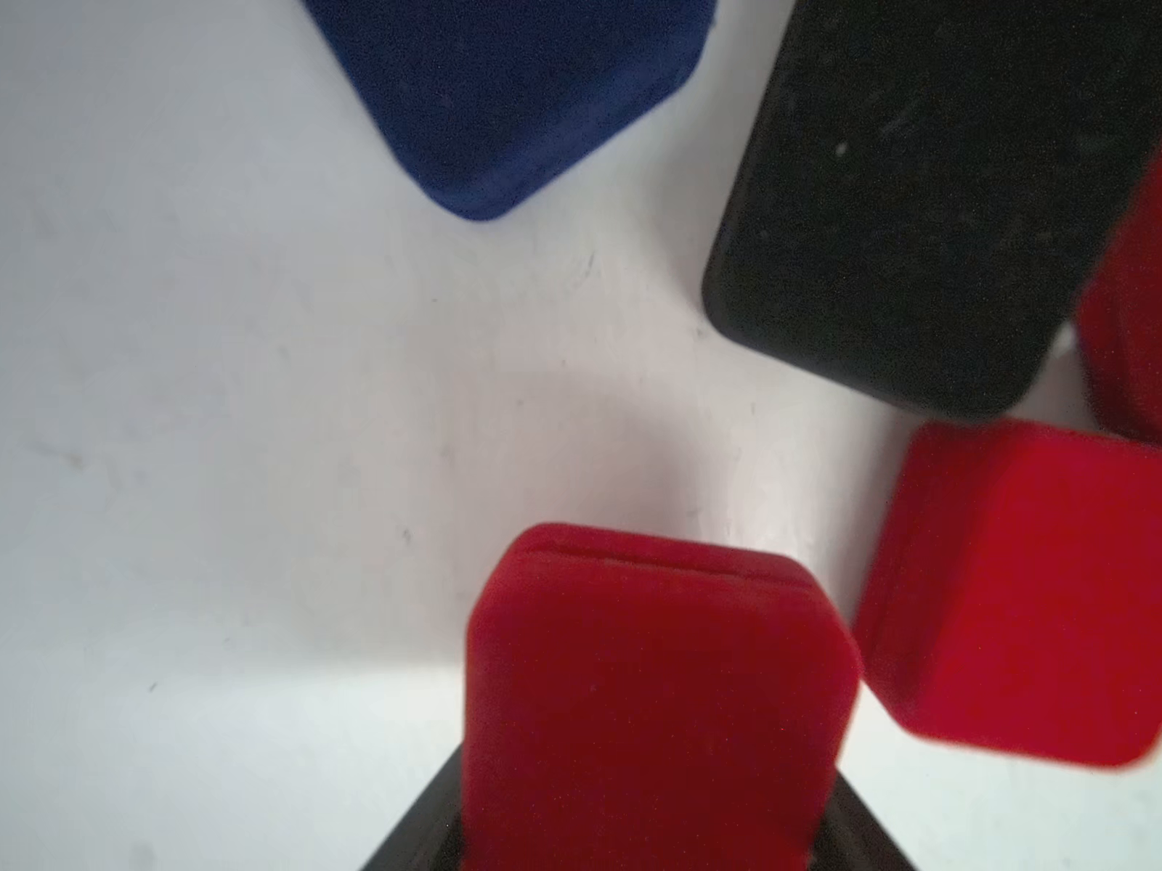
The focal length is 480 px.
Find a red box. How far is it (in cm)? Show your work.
Position in the image: (1066, 549)
Opposite edges: (1014, 752), (1094, 435)
Apparent size = √((1094 − 1014)² + (752 − 435)²) = 327 px
Real size ≈ 5.9 cm
Depth = focal length × real size / apparent size = 480 × 5.9 / 327 = 8.7 cm
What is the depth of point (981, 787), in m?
0.125
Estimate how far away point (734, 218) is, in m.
0.079
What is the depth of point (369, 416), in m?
0.104
